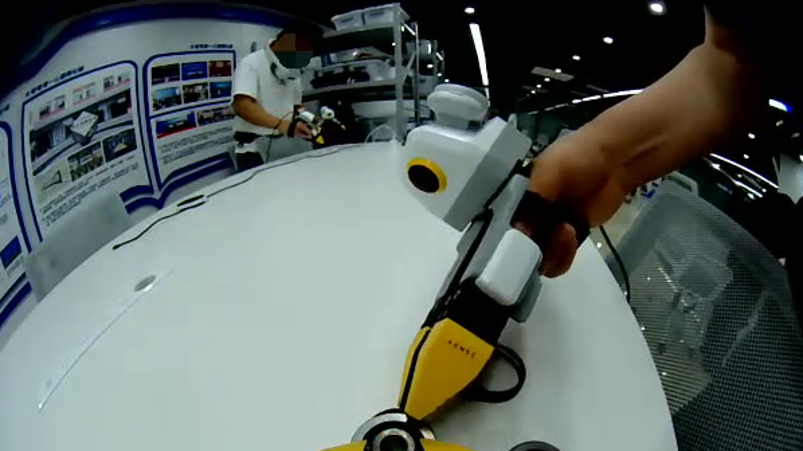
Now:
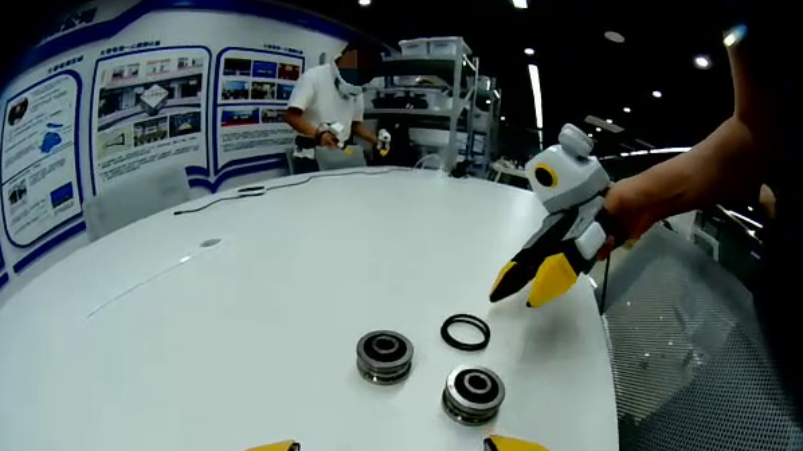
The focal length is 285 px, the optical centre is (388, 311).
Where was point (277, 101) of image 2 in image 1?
[212, 100]
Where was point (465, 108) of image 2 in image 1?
[408, 75]
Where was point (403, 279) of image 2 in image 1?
[386, 297]
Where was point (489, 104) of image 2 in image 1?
[432, 67]
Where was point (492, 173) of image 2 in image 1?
hidden
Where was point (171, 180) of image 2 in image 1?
[113, 207]
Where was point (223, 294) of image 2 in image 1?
[159, 366]
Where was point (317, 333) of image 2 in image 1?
[286, 421]
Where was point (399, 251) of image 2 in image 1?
[371, 252]
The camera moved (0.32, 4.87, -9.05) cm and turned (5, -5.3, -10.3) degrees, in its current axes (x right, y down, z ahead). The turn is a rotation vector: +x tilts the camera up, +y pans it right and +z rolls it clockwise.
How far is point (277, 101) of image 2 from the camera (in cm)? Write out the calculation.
In image 1: (212, 100)
Lens distortion: too large to triangulate
Estimated depth ≈ 187.6 cm
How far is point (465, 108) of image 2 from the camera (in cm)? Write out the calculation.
In image 1: (408, 75)
Lens distortion: too large to triangulate
Estimated depth ≈ 224.5 cm
